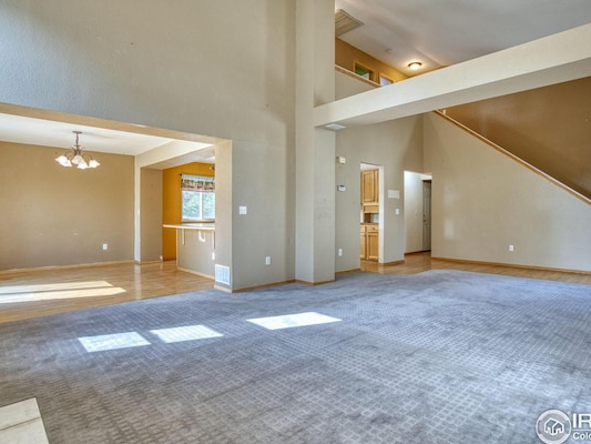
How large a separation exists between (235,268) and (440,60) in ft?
26.4

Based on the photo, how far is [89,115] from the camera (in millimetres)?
3927

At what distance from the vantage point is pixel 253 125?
17.6ft

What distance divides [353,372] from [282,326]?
1206mm

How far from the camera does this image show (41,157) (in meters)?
7.75

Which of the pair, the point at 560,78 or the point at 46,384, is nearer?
the point at 46,384

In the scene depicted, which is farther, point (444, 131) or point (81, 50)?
point (444, 131)

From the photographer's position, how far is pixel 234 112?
17.0 feet

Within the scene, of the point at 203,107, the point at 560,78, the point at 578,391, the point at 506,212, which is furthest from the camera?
the point at 506,212

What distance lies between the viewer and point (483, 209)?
7618 mm

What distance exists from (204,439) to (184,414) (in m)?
0.29

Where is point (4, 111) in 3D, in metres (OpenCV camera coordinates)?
(-2.93, -1.11, 3.71)

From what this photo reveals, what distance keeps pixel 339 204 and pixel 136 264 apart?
5183mm

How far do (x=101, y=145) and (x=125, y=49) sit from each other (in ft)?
14.0

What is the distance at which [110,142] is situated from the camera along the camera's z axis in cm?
742

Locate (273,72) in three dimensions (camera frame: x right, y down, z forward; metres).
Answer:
(-0.34, -2.39, 5.61)

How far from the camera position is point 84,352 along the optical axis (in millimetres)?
2933

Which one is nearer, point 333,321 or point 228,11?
point 333,321

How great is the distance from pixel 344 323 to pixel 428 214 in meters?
7.80

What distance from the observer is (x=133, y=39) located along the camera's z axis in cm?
425

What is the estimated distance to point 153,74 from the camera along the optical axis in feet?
14.4

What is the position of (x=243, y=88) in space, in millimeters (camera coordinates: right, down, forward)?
(-766, -1997, 5258)

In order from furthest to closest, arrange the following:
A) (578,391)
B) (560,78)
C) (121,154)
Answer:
(121,154) → (560,78) → (578,391)
